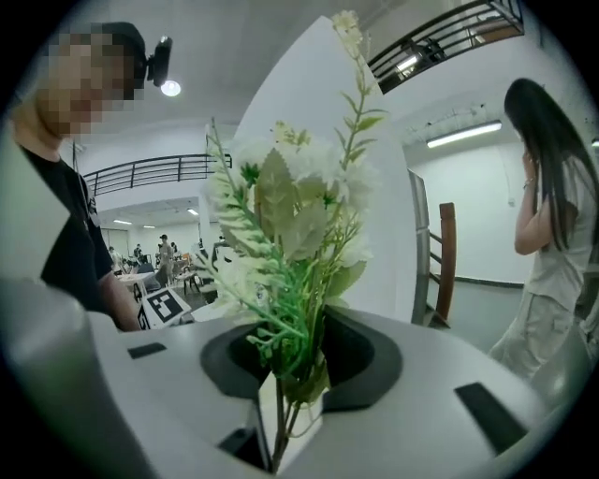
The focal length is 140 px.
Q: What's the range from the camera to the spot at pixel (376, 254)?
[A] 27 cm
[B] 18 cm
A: [A] 27 cm
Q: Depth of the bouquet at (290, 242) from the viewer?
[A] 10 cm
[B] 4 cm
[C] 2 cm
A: [A] 10 cm
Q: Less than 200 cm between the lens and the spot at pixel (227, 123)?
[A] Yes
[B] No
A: [B] No
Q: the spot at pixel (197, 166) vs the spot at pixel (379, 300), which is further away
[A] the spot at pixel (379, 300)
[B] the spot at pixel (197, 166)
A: [B] the spot at pixel (197, 166)
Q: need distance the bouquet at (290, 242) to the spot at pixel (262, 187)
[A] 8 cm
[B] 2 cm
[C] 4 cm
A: [C] 4 cm
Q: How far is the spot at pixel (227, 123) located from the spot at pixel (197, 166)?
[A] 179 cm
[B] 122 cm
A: [A] 179 cm
